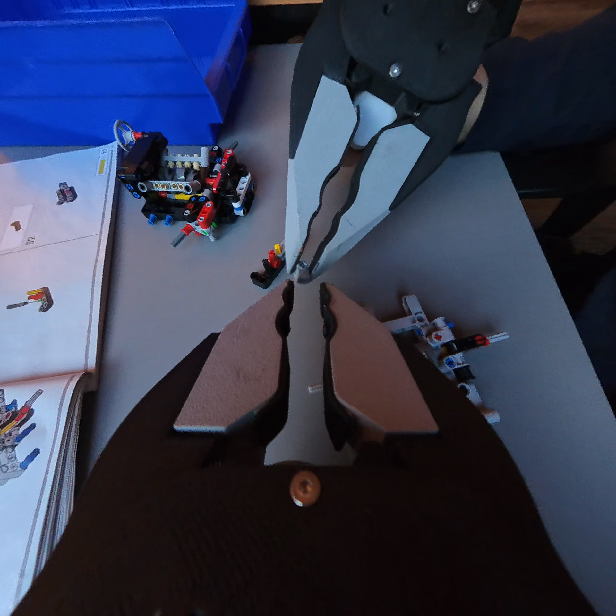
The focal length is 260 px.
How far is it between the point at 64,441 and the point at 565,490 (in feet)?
0.945

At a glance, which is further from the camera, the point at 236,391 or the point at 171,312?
the point at 171,312

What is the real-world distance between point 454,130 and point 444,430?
5.88 inches

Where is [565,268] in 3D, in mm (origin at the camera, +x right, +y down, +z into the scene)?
(305, -47, 306)

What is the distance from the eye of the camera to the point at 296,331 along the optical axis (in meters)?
0.190

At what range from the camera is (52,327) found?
0.194 m

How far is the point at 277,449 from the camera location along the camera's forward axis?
0.522 feet

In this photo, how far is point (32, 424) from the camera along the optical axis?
0.511 ft

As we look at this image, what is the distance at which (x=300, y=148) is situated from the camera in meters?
0.138

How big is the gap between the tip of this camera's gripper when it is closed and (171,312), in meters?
0.118

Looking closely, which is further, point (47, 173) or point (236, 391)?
point (47, 173)

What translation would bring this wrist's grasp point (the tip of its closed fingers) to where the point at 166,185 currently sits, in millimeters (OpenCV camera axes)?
(-117, -86, 61)

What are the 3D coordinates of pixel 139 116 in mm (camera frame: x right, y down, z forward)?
(-169, -191, 258)

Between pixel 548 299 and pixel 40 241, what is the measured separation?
1.388ft

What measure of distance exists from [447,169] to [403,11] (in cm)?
16.1

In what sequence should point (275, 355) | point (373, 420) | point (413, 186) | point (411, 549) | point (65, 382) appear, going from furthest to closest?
point (65, 382)
point (413, 186)
point (275, 355)
point (373, 420)
point (411, 549)

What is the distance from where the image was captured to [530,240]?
0.215 meters

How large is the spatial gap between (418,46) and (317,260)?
11.2 centimetres

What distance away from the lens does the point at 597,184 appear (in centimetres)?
26.7

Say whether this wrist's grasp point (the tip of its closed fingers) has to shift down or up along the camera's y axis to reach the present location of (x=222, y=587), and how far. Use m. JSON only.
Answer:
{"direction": "down", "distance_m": 0.057}

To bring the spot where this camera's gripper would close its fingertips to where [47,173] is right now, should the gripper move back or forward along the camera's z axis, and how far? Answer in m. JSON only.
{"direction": "forward", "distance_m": 0.117}

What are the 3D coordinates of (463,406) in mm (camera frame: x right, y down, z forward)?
(42, 26, 69)

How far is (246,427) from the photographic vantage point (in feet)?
0.217

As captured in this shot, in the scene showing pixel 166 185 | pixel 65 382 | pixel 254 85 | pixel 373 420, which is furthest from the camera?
pixel 254 85

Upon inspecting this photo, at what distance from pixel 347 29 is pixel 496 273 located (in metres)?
0.185

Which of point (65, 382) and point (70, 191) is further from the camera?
point (70, 191)

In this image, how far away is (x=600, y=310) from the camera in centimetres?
21.7
